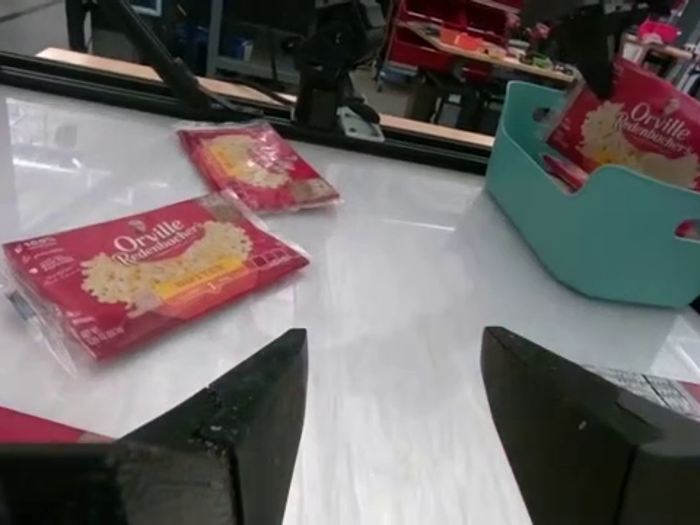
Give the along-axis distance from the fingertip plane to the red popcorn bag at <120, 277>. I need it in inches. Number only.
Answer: 6.3
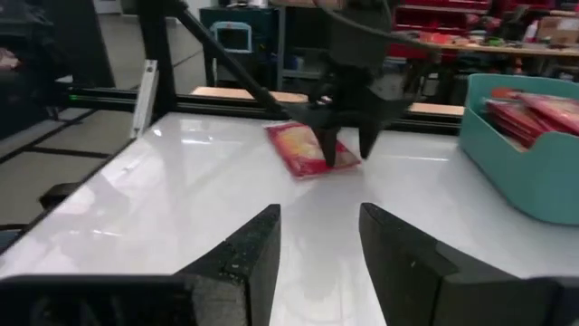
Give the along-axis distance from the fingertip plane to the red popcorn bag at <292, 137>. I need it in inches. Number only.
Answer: 15.1
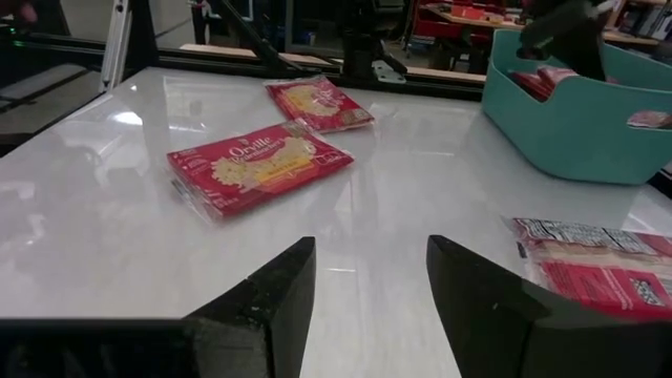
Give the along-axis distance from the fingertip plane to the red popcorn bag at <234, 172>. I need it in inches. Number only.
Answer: 8.2
